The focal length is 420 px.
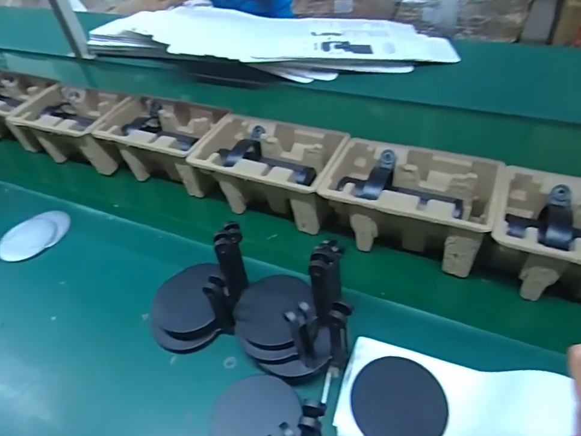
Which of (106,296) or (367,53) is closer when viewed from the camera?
(106,296)

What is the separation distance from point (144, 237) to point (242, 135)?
0.789ft

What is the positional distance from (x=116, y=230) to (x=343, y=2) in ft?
5.116

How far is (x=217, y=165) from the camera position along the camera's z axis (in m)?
0.651

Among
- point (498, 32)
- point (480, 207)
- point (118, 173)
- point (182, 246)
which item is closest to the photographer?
point (480, 207)

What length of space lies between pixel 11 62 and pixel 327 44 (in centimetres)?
191.6

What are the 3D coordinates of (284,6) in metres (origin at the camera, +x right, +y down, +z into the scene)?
(-0.023, -0.796, 1.574)

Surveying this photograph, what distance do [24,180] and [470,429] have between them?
3.598 feet

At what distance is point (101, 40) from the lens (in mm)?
1314

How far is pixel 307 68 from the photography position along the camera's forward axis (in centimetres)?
101.7

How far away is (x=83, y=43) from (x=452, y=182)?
1194 millimetres

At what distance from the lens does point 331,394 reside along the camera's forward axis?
0.473 metres

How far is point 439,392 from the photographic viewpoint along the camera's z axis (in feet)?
1.385

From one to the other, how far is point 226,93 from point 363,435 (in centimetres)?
96.2

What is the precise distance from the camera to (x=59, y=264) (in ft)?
2.198

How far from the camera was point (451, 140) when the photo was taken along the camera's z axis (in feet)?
4.150

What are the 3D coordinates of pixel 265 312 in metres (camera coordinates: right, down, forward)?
(-0.030, 0.113, 0.502)

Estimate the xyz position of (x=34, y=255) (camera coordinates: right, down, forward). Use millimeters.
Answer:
(-424, 62, 693)

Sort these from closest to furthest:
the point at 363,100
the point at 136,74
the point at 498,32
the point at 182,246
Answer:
1. the point at 182,246
2. the point at 363,100
3. the point at 136,74
4. the point at 498,32

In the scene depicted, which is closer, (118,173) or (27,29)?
(118,173)

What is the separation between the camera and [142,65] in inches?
49.66

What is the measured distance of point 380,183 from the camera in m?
0.578

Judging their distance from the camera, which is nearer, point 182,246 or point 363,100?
point 182,246
